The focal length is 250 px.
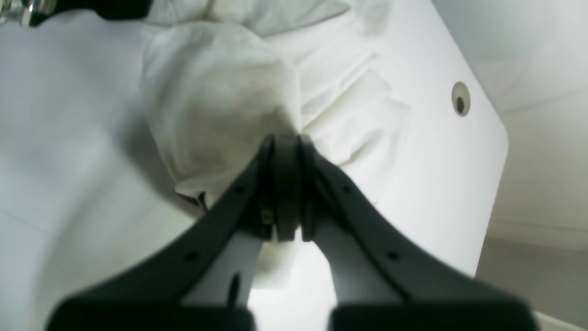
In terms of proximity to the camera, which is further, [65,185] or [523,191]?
[523,191]

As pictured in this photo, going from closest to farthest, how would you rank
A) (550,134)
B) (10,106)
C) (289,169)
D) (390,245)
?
(390,245) → (289,169) → (10,106) → (550,134)

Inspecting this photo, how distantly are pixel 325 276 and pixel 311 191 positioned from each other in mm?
271

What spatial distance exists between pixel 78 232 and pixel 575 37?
0.80m

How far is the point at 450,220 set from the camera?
48.1 cm

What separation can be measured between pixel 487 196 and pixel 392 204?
0.33m

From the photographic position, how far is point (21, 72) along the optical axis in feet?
0.61

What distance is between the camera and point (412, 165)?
0.43 metres

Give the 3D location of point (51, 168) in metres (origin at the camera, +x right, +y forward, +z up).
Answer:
(-0.189, 0.193, -0.002)

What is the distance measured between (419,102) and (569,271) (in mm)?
1094

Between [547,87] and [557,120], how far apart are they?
0.11 meters

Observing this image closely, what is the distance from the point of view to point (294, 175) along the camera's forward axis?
0.09 meters

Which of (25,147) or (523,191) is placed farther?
(523,191)

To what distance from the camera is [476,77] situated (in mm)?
606

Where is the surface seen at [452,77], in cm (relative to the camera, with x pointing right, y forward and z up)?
(32.7, 51.7, 18.1)

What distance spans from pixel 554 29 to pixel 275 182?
2.197 ft

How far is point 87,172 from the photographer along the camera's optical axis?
0.20m

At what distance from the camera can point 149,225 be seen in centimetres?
22.6

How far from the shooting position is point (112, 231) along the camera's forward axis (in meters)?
0.21

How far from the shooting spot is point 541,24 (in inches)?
18.29

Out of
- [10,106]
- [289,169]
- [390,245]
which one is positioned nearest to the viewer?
[390,245]

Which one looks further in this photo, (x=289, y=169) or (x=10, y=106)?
(x=10, y=106)

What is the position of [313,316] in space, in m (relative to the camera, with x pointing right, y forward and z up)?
(0.025, 0.317, -0.190)
